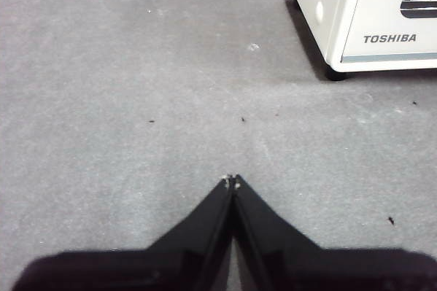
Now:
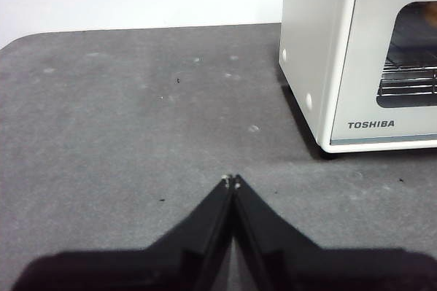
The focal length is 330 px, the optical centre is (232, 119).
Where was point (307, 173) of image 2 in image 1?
[311, 95]
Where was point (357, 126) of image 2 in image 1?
[373, 40]
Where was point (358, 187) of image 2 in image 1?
[367, 109]
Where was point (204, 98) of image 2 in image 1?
[198, 12]
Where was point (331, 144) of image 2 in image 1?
[342, 61]
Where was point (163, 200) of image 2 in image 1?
[152, 122]
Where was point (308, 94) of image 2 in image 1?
[320, 2]
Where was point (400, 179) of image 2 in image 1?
[414, 102]
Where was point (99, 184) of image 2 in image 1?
[81, 103]
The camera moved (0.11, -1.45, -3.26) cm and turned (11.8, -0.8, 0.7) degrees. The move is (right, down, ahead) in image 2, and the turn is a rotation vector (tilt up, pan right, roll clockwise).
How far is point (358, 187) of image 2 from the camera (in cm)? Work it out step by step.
In image 1: (367, 109)
Lens distortion: small
With the camera's turn undone = (367, 109) rotated by (-11.8, 0.8, -0.7) degrees = (375, 176)
Shift in x = 375 - 358 = 17 px
Pixels from centre = 375 - 232 = 143 px
Depth = (focal length * move right - pixels from centre * move ahead) / shift = (330 * 0.11 - 143 * (-3.26)) / 17 = (36.3 - (-466.18)) / 17 = 502.48 / 17 = 29.6 cm
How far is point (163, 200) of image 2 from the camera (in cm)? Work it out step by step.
In image 1: (152, 122)
Lens distortion: small
With the camera's turn undone = (152, 122) rotated by (-11.8, 0.8, -0.7) degrees = (156, 192)
Shift in y = 192 - 200 = -8 px, too small to triangulate
Depth: about 29.3 cm
